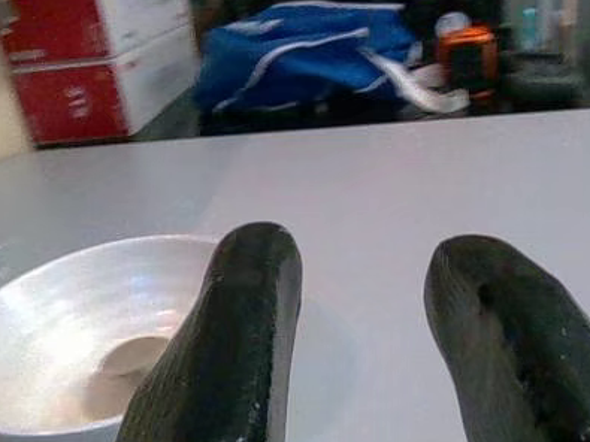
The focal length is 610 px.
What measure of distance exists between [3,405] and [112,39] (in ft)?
1.976

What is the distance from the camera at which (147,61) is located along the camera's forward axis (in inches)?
34.97

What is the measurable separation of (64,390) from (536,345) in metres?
0.322

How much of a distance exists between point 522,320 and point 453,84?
782mm

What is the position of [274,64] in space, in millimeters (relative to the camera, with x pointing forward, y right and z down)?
(792, -27, -205)

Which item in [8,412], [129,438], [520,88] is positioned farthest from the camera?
[520,88]

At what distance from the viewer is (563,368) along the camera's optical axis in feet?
0.208

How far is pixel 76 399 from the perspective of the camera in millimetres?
336

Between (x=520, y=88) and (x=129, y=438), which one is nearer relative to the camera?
(x=129, y=438)

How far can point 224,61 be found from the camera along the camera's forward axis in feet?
2.732

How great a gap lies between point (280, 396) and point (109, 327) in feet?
1.029

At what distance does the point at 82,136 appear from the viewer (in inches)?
33.19

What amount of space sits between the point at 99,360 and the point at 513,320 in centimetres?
32.3

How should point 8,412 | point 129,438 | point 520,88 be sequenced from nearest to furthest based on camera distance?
point 129,438
point 8,412
point 520,88

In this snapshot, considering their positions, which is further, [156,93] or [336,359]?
[156,93]

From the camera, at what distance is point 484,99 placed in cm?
79.9

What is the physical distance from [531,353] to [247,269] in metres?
0.038

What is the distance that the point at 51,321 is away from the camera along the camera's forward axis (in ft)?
1.134

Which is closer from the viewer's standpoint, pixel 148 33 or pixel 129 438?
pixel 129 438

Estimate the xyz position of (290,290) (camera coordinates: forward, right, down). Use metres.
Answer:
(0.091, -0.001, 0.010)

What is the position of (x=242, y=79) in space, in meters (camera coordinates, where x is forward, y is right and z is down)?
(0.833, -0.071, -0.194)

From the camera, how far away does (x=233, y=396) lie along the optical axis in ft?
0.200

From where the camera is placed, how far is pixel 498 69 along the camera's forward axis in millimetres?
815
